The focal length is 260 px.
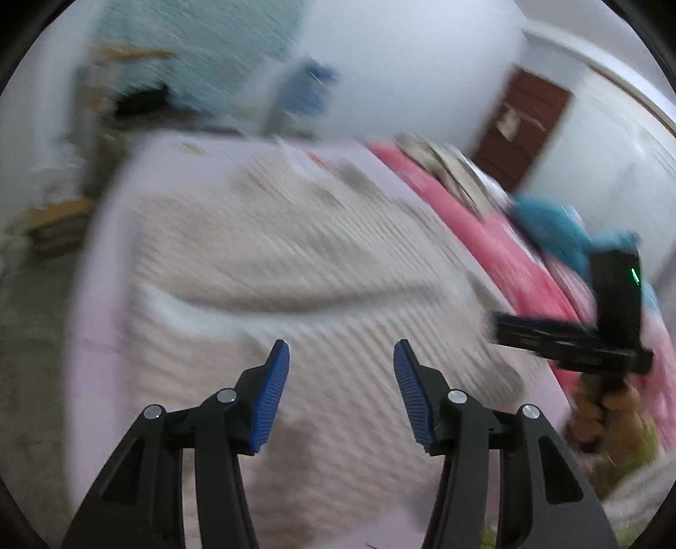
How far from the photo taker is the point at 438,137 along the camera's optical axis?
210.2cm

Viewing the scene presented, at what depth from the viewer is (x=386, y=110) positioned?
5.476 ft

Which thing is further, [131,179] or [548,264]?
[548,264]

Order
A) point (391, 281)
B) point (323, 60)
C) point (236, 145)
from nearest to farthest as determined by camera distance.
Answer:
1. point (391, 281)
2. point (236, 145)
3. point (323, 60)

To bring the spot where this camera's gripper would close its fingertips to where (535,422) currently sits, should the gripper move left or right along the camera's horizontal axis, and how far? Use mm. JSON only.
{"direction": "right", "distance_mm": 61}

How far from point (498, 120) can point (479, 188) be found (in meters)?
2.62

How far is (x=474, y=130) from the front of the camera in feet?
7.22

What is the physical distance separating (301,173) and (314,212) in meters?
0.14

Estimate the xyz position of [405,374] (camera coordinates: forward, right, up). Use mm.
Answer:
(99, 28, -36)

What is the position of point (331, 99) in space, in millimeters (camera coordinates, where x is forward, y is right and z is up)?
(1428, -35, 1242)

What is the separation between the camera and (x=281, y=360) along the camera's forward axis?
10.1cm

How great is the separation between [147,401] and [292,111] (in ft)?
5.79

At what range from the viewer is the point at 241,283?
189 millimetres

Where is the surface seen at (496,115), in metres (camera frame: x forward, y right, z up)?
(2.093, 1.816, 1.929)

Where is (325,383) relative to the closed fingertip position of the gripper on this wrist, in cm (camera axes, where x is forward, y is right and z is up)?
(3.8, -0.8, -3.3)

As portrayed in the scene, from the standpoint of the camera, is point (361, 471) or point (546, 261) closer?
point (361, 471)

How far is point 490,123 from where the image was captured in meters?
2.20

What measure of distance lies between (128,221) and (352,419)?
12.09 inches

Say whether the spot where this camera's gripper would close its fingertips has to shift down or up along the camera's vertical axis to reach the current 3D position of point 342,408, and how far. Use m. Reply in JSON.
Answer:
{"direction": "down", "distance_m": 0.048}

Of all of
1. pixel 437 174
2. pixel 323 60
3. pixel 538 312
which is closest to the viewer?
pixel 538 312

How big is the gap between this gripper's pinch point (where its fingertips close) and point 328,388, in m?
0.05

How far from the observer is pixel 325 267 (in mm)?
243

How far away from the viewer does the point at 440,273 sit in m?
0.31

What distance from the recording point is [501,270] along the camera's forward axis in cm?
42.9

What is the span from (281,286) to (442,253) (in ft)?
0.84

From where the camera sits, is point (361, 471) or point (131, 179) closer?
point (361, 471)

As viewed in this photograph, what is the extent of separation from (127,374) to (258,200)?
226 millimetres
